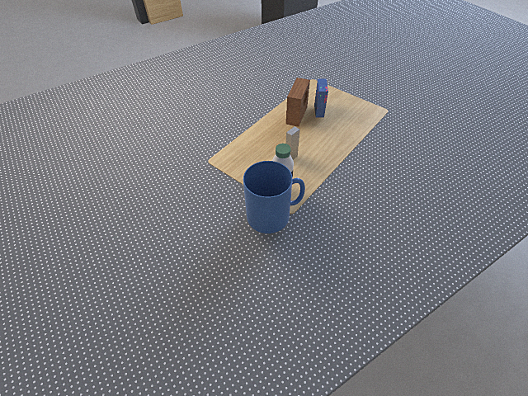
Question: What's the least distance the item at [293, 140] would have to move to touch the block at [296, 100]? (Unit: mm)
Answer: 106 millimetres.

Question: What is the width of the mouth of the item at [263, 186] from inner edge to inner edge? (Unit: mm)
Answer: 89 millimetres.

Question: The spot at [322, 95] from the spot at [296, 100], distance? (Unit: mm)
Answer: 80 millimetres.

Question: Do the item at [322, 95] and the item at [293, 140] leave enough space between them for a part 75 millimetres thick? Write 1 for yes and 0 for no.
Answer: 1

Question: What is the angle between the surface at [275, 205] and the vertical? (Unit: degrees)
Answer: 0 degrees.

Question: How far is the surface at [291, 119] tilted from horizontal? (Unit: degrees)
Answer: 90 degrees.

